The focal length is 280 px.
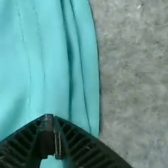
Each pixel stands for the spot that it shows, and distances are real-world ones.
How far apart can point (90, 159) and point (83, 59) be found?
0.168 feet

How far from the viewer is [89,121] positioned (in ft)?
0.45

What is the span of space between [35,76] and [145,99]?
57 millimetres

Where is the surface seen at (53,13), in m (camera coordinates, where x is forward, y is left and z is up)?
(0.119, 0.013, 0.031)

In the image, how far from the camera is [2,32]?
0.393 feet

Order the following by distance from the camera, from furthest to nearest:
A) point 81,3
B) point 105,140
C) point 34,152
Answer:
point 105,140
point 81,3
point 34,152

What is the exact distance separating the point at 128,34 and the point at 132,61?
13 millimetres

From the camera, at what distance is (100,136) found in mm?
146

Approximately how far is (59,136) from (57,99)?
2.2cm

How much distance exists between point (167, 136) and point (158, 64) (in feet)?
0.13

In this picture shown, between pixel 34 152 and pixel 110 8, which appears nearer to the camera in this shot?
pixel 34 152

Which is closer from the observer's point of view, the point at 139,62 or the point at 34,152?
the point at 34,152

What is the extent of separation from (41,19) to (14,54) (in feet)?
0.07

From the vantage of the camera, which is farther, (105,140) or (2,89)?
(105,140)

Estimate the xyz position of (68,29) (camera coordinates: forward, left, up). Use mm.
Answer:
(125, 7, 25)

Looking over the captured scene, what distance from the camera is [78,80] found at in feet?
0.43

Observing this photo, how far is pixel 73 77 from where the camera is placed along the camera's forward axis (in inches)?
5.12

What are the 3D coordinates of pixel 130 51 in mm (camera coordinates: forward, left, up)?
(135, -22, 16)

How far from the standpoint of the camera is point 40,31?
0.396ft

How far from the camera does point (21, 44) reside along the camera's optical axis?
12.2 cm

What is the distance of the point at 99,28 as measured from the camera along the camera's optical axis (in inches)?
5.18

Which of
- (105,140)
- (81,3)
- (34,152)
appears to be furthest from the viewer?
(105,140)

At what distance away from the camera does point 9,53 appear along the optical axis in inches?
4.83
